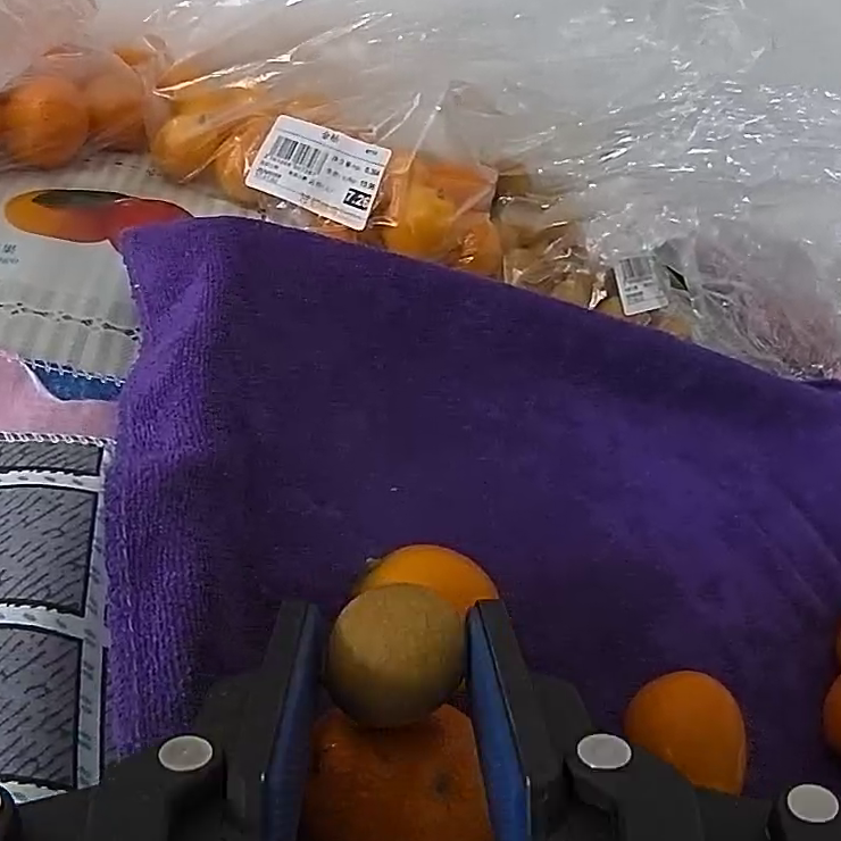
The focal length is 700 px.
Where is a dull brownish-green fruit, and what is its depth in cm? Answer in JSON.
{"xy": [396, 655], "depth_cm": 10.7}
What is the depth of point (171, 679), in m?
0.105
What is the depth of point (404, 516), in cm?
19.4
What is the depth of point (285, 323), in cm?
20.1
